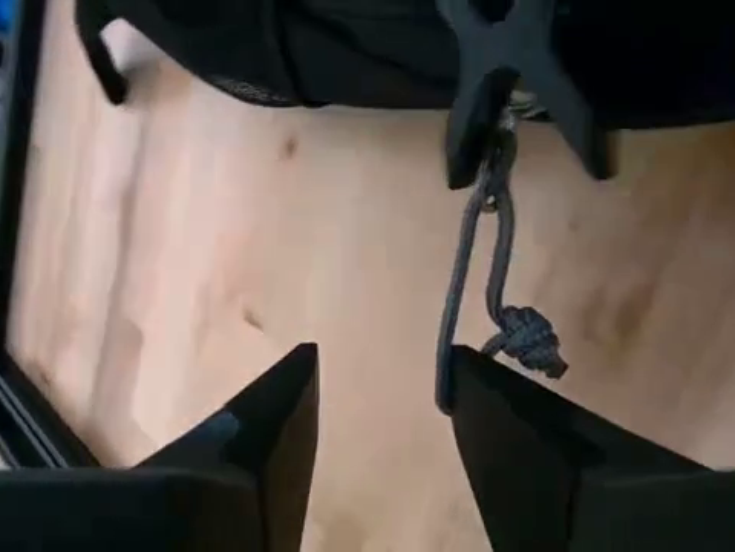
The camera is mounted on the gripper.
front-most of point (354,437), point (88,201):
point (354,437)
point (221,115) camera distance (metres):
0.279
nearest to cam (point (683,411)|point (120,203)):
point (683,411)
